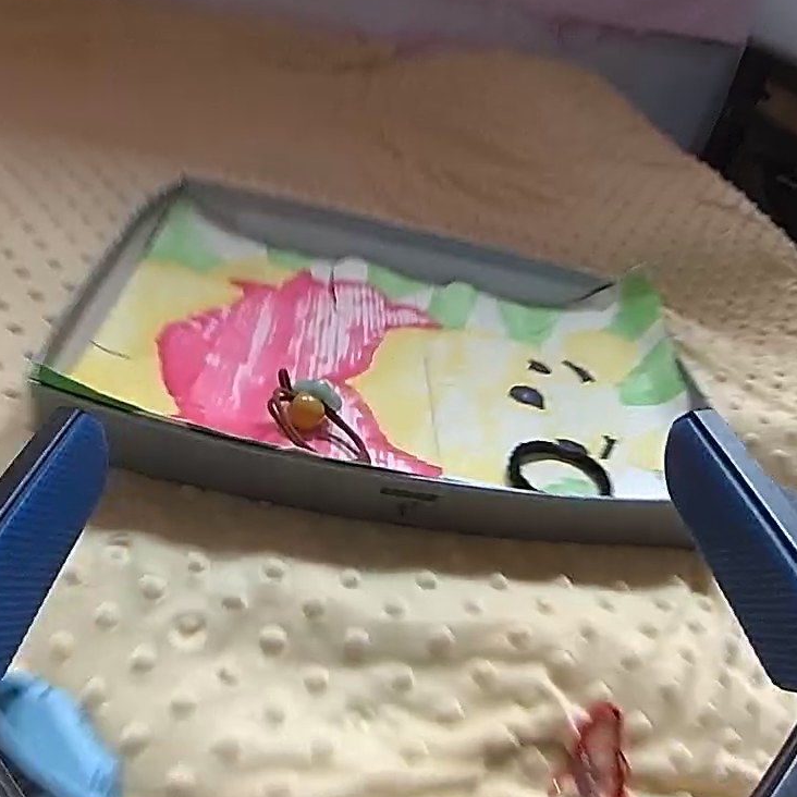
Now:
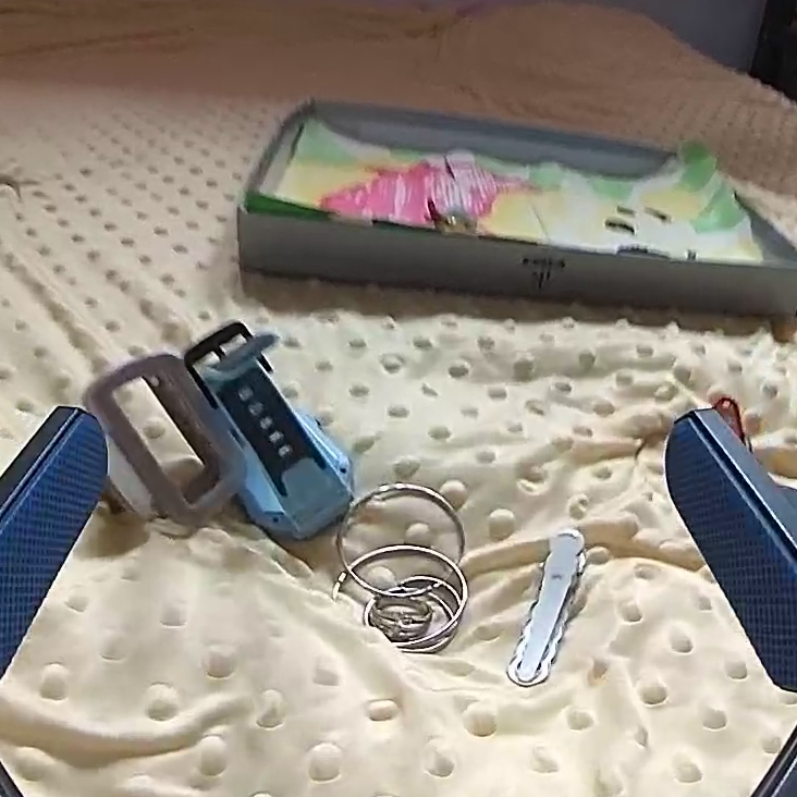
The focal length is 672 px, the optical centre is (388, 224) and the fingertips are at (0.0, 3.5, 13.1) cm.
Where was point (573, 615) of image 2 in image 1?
out of view
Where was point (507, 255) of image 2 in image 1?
[362, 482]
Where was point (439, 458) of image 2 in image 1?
[220, 785]
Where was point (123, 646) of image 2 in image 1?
out of view
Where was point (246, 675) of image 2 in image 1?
out of view
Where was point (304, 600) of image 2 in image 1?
out of view
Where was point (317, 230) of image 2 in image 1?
[121, 423]
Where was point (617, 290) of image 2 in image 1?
[500, 525]
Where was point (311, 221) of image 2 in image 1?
[115, 411]
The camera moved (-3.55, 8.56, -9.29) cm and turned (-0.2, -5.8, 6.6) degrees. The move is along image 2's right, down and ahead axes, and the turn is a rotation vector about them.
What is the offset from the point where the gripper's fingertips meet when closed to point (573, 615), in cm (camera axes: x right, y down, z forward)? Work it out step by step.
Same point in image 1: out of view, so can't triangulate
Estimated depth ≈ 18.5 cm
Right of the camera ≈ 6.0 cm
Down from the camera ≈ 12.7 cm
Offset = (right, down, depth) − fingertips = (6.0, 12.7, 18.5) − (0.0, 3.5, 13.1) = (6.0, 9.2, 5.4) cm
Between the fingers? no
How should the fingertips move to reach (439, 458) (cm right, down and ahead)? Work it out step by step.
Same point in image 1: (220, 785)
Lens distortion: too large to triangulate
Estimated depth ≈ 24.5 cm
Right of the camera ≈ 2.0 cm
Down from the camera ≈ 9.0 cm
Offset = (right, down, depth) − fingertips = (2.0, 9.0, 24.5) − (0.0, 3.5, 13.1) = (2.0, 5.5, 11.4) cm
Between the fingers? no
